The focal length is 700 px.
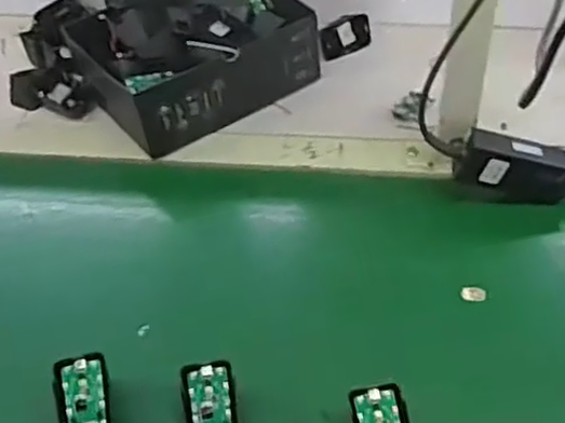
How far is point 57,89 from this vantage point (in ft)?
2.83

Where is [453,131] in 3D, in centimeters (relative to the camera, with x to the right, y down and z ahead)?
(17.0, -8.0, 69.4)

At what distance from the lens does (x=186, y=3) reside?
2.894ft

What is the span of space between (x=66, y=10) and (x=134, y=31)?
23.8 centimetres

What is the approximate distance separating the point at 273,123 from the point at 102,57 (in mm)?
210

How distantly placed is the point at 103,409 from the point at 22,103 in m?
0.46

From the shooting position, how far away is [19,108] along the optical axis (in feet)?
2.89

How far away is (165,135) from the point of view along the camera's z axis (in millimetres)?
773

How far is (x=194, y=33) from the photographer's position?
2.635 feet

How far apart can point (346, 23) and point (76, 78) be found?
345mm

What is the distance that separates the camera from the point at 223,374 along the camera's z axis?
1.866ft

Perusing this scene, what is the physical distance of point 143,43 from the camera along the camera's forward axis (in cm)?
80.4

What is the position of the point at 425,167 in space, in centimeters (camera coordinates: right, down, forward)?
(15.4, -4.7, 74.9)

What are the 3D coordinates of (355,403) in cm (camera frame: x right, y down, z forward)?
(5.8, 15.1, 54.2)

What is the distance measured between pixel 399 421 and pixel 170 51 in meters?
0.50

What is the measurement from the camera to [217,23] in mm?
820

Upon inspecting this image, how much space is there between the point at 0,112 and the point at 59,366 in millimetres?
420

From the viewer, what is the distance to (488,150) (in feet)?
2.17

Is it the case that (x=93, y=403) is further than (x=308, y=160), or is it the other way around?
(x=308, y=160)
